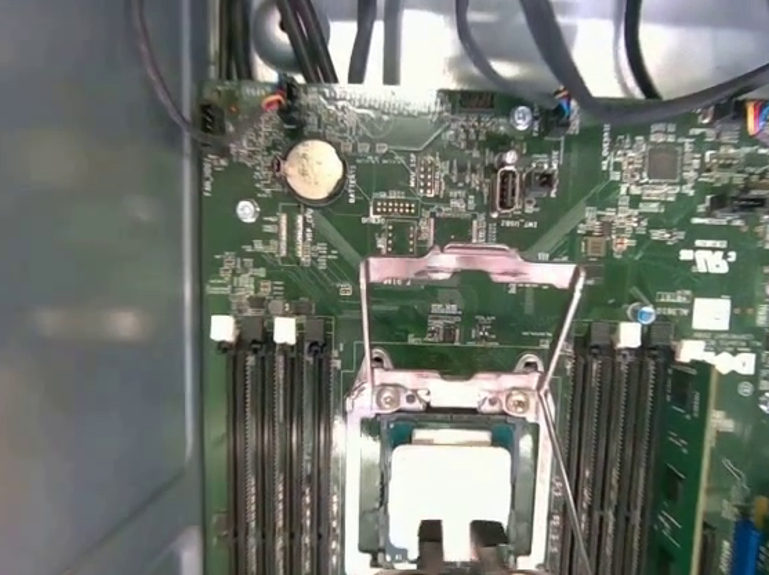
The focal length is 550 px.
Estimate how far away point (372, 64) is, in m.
0.203
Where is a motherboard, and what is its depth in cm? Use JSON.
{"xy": [405, 243], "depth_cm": 19.6}
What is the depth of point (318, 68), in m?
0.199
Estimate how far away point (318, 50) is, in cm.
19.7
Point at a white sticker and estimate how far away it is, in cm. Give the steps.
Pixel: (711, 313)
Endpoints: (693, 314), (729, 314)
Span in the image = 729 - 693 = 36 px
True span ≈ 1.4 cm
Distance from the camera = focal length * true span / span in the image = 550 * 1.4 / 36 = 21.4 cm
